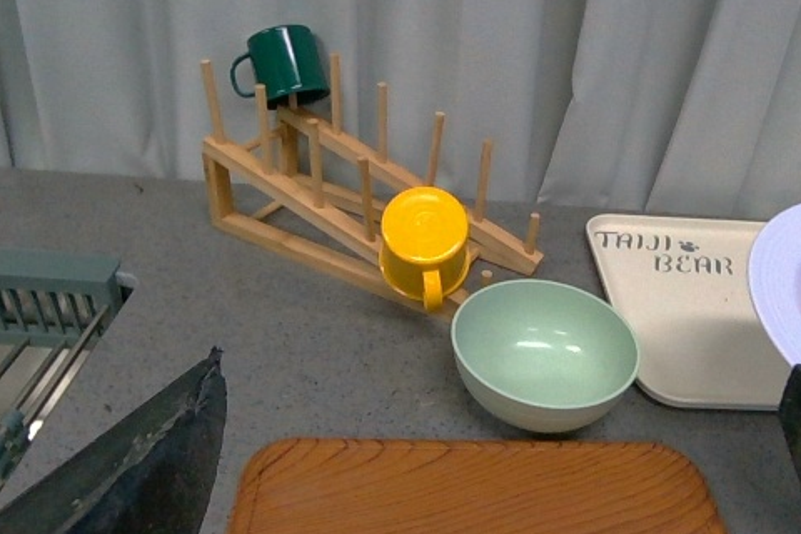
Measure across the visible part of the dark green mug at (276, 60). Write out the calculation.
Real size ≈ 7.4 cm
Edges: (272, 28), (283, 104)
Size in pixels = √((283 - 272)² + (104 - 28)²) = 77 px
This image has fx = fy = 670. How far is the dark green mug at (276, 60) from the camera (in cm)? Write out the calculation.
Depth = focal length · real size / size in pixels = 670 · 7.4 / 77 = 64.4 cm
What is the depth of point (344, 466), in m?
0.433
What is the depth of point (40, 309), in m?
0.616
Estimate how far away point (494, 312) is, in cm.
52.9
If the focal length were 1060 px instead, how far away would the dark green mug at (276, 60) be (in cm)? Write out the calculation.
Depth = focal length · real size / size in pixels = 1060 · 7.4 / 77 = 101.9 cm
